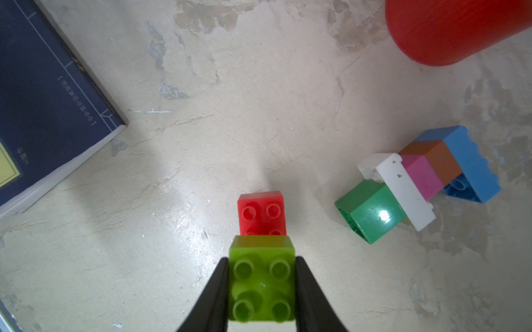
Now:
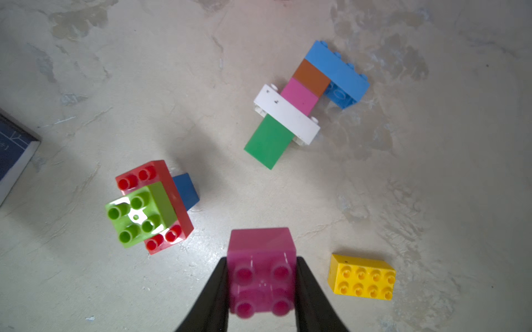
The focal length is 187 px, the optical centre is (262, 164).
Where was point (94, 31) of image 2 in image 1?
[218, 32]
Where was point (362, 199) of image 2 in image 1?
[437, 295]
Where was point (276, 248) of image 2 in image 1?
moved
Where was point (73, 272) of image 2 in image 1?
[116, 272]
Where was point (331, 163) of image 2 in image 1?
[417, 246]
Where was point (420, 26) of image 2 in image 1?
out of view
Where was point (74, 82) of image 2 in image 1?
[181, 76]
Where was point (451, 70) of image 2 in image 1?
out of view
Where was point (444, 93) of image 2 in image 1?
out of view
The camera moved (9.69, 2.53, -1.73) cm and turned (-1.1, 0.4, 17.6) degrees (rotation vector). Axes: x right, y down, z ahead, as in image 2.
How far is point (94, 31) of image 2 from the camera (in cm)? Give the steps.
Match in image 1: (218, 32)
Lens distortion: small, but non-square pixels can throw off triangulation
Depth by eye ≈ 19.3 cm
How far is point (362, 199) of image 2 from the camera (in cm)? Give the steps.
Match in image 1: (437, 295)
Lens distortion: small, but non-square pixels can throw off triangulation
Depth by eye ≈ 21.7 cm
